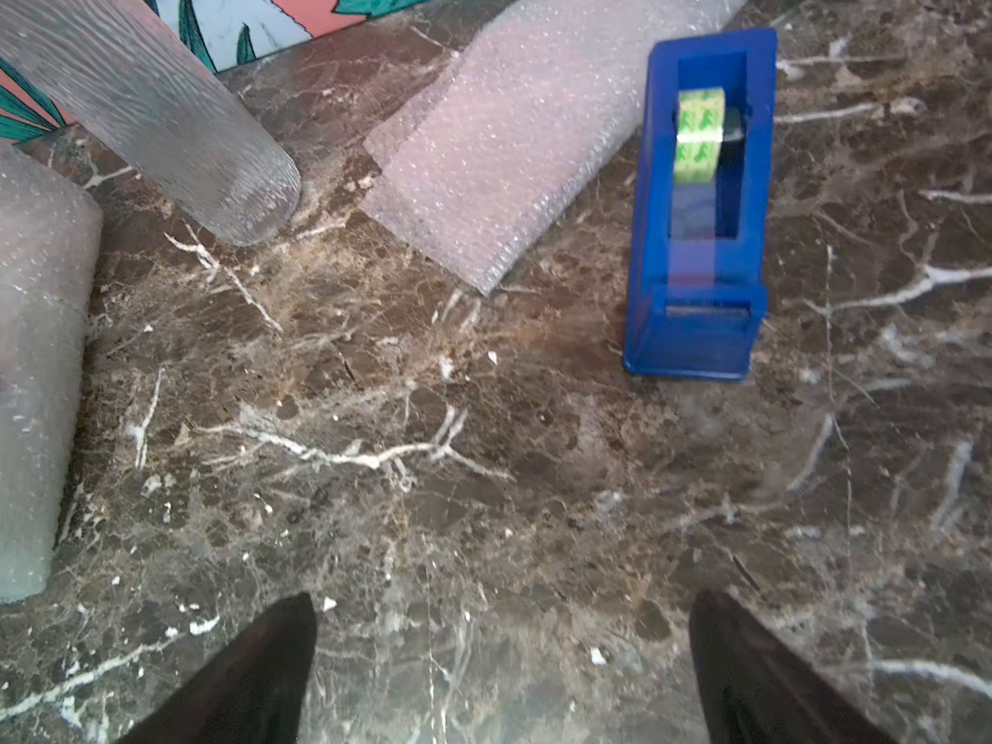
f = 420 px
As seen from the camera, a string stretched from the gripper to the blue tape dispenser at 702,216 would run in which direction, right or left?
Options: right | left
=> right
Suppose the image is mirrored so that its left and right trade places. Is the blue tape dispenser at 702,216 then on the right or left side?
Options: left | right
=> left
